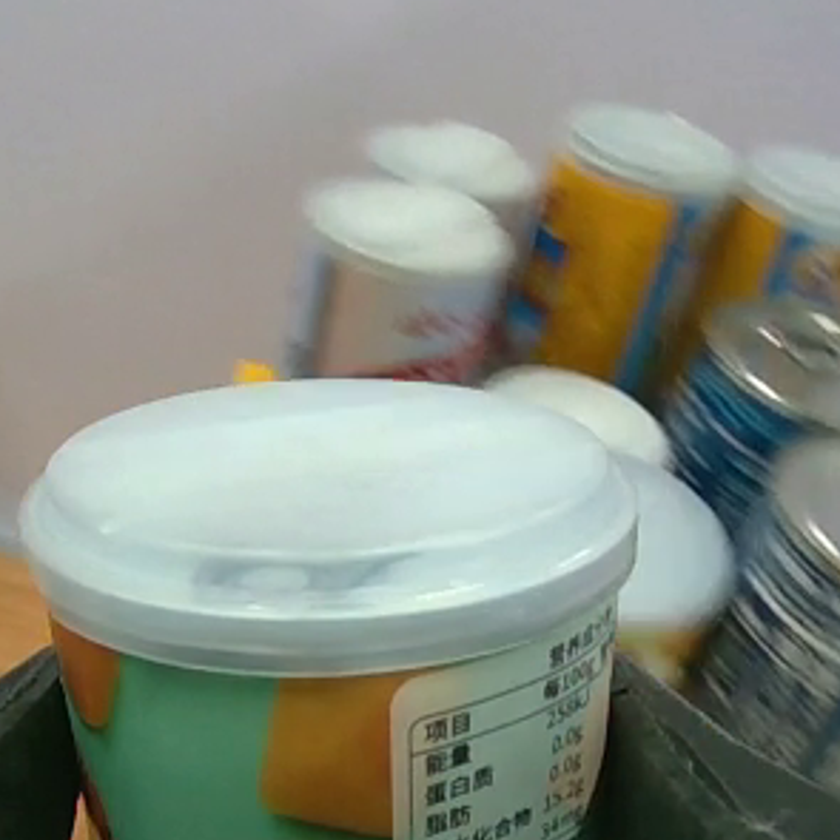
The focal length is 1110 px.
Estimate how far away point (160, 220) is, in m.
0.728
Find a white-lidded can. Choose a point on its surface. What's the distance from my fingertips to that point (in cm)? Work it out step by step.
Where the fingertips would meet: at (336, 680), depth ~ 14.9 cm
White-lidded can: at (408, 263), depth ~ 33.3 cm
Forward = object depth - fingertip depth = 33.3 - 14.9 = 18.4 cm
Right of the fingertips ~ 1.4 cm
Down from the fingertips ~ -10.1 cm
Straight-line distance = sqrt(forward**2 + right**2 + down**2) = sqrt(18.4**2 + 1.4**2 + (-10.1)**2) = 21.0 cm
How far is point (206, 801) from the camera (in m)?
0.102
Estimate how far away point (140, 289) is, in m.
0.760
